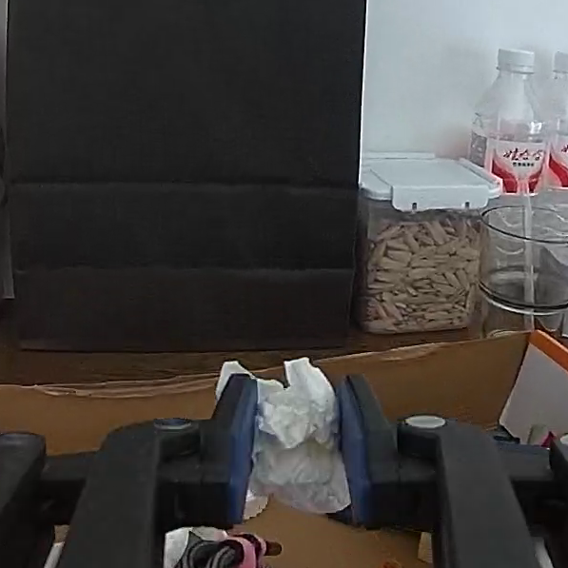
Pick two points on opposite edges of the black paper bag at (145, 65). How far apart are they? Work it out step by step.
True size ≈ 24.8 cm
Opposite edges: (7, 60), (361, 75)
Apparent size = √((361 − 7)² + (75 − 60)²) = 354 px
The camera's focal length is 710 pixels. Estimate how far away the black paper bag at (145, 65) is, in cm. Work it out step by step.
Depth = focal length × true size / apparent size = 710 × 24.8 / 354 = 49.7 cm
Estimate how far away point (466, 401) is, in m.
0.413
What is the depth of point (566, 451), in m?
0.090
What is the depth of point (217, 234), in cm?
50.8
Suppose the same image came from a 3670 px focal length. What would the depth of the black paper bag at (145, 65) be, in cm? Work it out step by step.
Depth = focal length × true size / apparent size = 3670 × 24.8 / 354 = 257.1 cm
